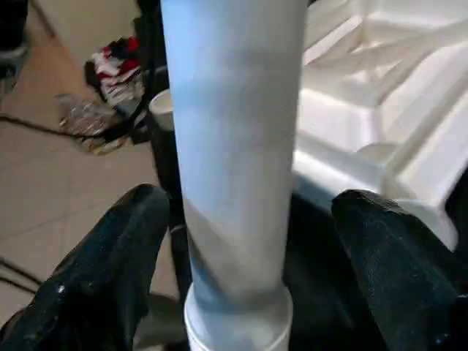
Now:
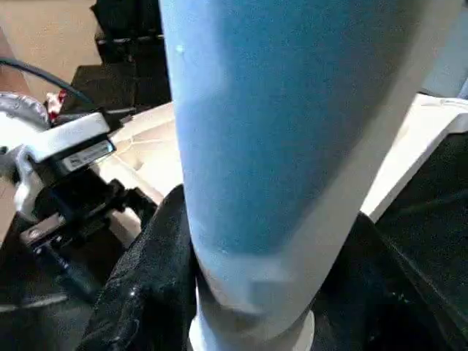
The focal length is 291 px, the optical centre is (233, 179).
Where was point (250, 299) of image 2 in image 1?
out of view
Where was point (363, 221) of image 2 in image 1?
on the gripper
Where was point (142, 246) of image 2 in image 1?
on the gripper
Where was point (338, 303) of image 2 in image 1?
on the gripper
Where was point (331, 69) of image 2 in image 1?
out of view
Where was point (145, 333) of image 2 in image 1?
on the gripper
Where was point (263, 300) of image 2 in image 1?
out of view
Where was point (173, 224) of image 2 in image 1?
on the gripper
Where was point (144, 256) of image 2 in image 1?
on the gripper
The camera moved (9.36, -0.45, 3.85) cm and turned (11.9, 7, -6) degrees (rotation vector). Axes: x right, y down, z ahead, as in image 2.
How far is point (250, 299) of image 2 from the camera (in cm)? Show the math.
In image 1: out of view, so can't triangulate
Estimated depth ≈ 7.4 cm
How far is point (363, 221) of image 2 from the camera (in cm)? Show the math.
In image 1: it moves with the camera, so can't triangulate
Estimated depth ≈ 8.0 cm
